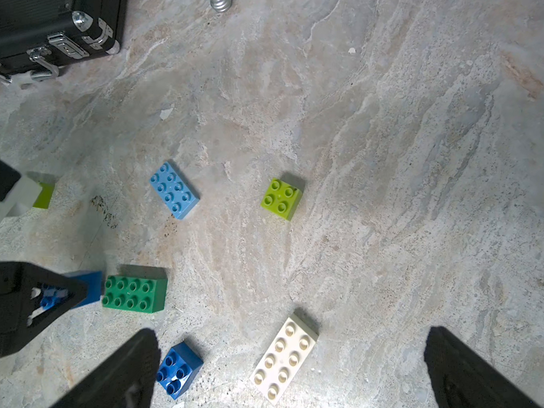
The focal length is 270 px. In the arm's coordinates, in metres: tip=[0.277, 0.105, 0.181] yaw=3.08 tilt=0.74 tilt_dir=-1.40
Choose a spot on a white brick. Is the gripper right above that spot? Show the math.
White brick: pixel (285, 357)
Spot straight below the gripper: (326, 293)
Gap right in the image ≈ -0.040 m
Gap up in the image ≈ -0.056 m
Image right, in the arm's axes = (cos(yaw), sin(yaw)) = (cos(3.08), sin(3.08)) = (-0.998, 0.062)
Image up, in the arm's axes = (-sin(yaw), cos(yaw)) = (-0.062, -0.998)
Move = gap right * image right + gap up * image up = -0.040 * (-0.998, 0.062) + (-0.056) * (-0.062, -0.998) = (0.043, 0.053) m
New position = tip + move = (0.277, 0.105) + (0.043, 0.053) = (0.320, 0.158) m
Length of the move = sqrt(0.043^2 + 0.053^2) = 0.068 m
Lined up (within 0.02 m)? 0.068 >= 0.02, so no
